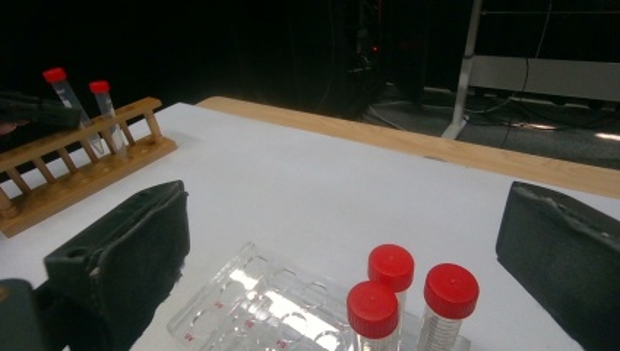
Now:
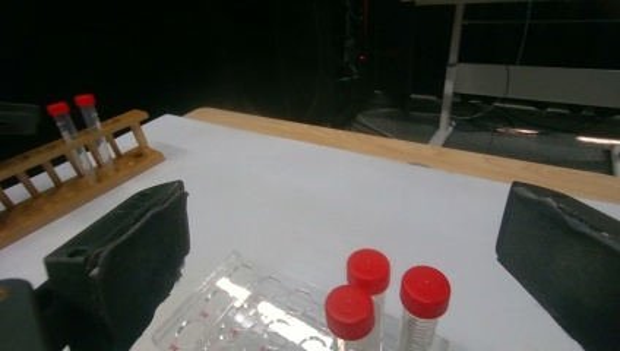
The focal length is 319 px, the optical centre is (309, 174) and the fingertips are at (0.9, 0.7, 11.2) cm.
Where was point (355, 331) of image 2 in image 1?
[378, 329]
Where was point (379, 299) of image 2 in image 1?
[400, 296]
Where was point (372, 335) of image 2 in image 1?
[393, 333]
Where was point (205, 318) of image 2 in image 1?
[220, 308]
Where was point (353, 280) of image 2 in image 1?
[375, 276]
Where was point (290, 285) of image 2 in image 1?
[305, 279]
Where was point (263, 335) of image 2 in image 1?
[278, 328]
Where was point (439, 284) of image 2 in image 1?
[467, 283]
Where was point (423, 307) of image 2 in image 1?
[449, 307]
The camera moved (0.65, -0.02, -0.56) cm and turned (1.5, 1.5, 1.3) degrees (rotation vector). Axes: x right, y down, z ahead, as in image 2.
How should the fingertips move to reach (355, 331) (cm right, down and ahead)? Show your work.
In image 1: (378, 329)
Lens distortion: small
Corrected for the turn = (378, 329) rotated by (-1.5, -1.5, -1.3) degrees = (374, 337)
Shift in x = 374 − 355 = 19 px
Pixels from centre = 374 − 309 = 65 px
Depth = (focal length × move right − pixels from centre × move ahead) / shift = (319 × 0.65 − 65 × (-0.56)) / 19 = (207.35 − (-36.4)) / 19 = 243.75 / 19 = 12.8 cm
Right of the camera = (x − centre x) × depth / focal length = (355 − 309) × 12.8 / 319 = 1.8 cm
Down from the camera = (y − centre y) × depth / focal length = (331 − 174) × 12.8 / 319 = 6.3 cm
From the fingertips = (right, down, depth) − fingertips = (1.8, 6.3, 12.8) − (0.9, 0.7, 11.2) = (0.9, 5.6, 1.6) cm
If I closed now, would that point be between the fingertips? no
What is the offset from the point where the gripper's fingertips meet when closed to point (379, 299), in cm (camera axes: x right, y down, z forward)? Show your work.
In image 1: (400, 296)
Lens distortion: small
Corrected for the turn = (400, 296) rotated by (-1.5, -1.5, -1.3) degrees = (395, 303)
Shift in x = 395 − 379 = 16 px
Pixels from centre = 395 − 309 = 86 px
Depth = (focal length × move right − pixels from centre × move ahead) / shift = (319 × 0.65 − 86 × (-0.56)) / 16 = (207.35 − (-48.16)) / 16 = 255.51 / 16 = 16.0 cm
Right of the camera = (x − centre x) × depth / focal length = (379 − 309) × 16.0 / 319 = 3.5 cm
Down from the camera = (y − centre y) × depth / focal length = (299 − 174) × 16.0 / 319 = 6.3 cm
From the fingertips = (right, down, depth) − fingertips = (3.5, 6.3, 16.0) − (0.9, 0.7, 11.2) = (2.6, 5.6, 4.8) cm
If I closed now, would that point be between the fingertips? no
